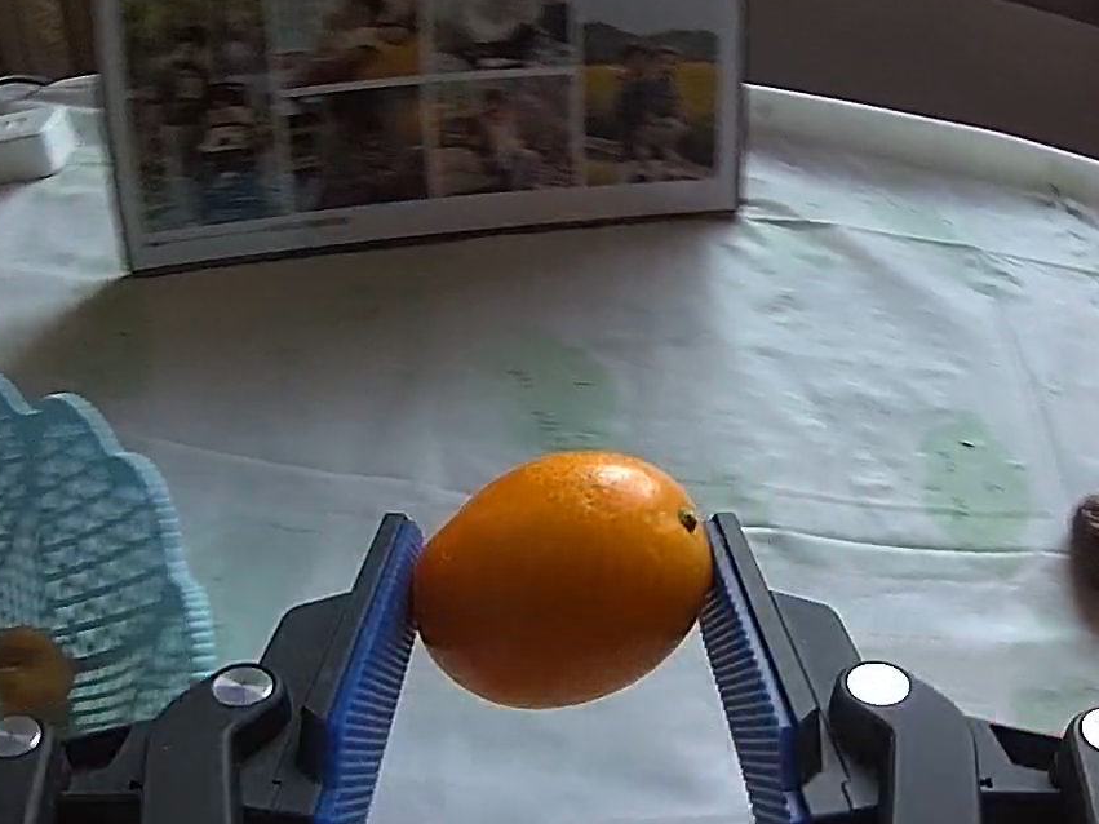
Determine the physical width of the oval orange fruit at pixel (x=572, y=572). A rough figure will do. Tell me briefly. Around 4 centimeters, I'd say.
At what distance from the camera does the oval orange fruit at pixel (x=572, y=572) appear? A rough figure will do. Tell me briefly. About 10 centimeters from the camera.
